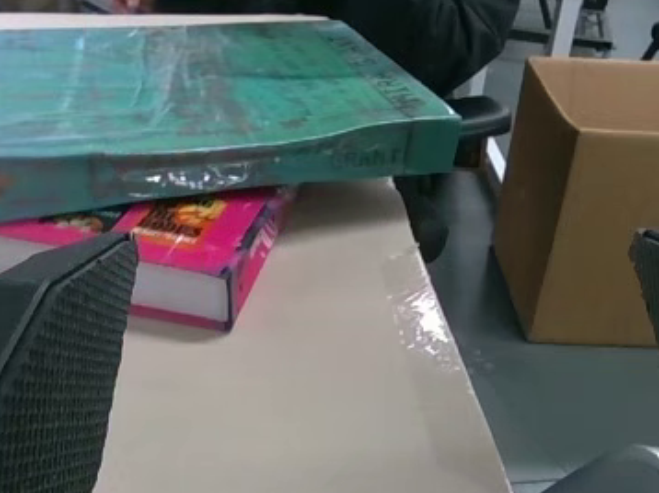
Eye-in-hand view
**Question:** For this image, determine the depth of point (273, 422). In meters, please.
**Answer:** Approximately 0.260 metres.

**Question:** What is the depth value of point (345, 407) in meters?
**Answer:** I'd estimate 0.269 metres.

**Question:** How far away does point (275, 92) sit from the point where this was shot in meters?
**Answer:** The depth is 0.392 metres.

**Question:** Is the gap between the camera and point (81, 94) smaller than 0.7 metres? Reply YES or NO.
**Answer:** YES

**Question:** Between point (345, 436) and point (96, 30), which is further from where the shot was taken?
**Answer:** Point (96, 30) is farther.

